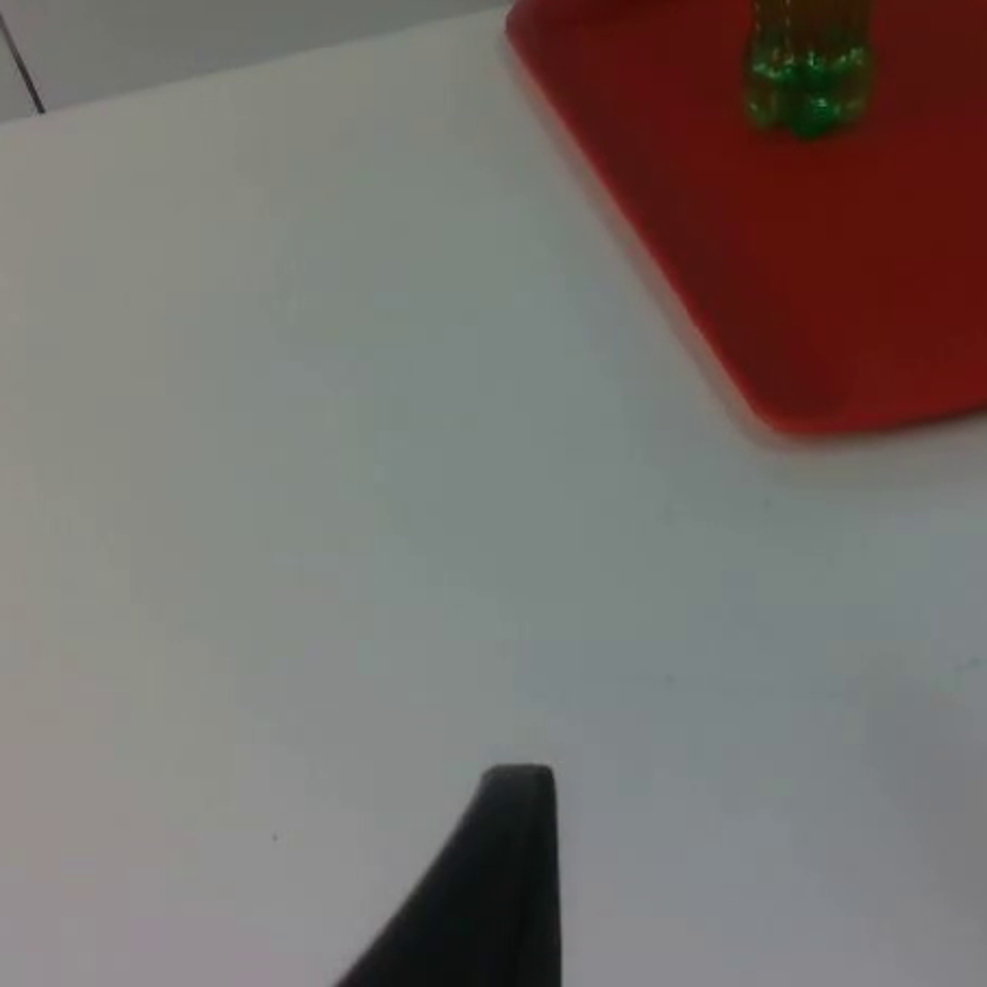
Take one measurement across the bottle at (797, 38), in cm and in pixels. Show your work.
True size ≈ 5.5 cm
Edge pixels: (750, 37), (869, 41)
Apparent size = √((869 − 750)² + (41 − 37)²) = 119 px
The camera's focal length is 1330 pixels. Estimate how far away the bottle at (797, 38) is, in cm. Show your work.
Depth = focal length × true size ÷ apparent size = 1330 × 5.5 ÷ 119 = 61.5 cm
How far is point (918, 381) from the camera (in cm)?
53.9
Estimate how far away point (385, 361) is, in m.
0.57
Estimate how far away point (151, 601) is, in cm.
49.8
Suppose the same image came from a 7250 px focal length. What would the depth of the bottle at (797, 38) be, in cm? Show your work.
Depth = focal length × true size ÷ apparent size = 7250 × 5.5 ÷ 119 = 335.1 cm
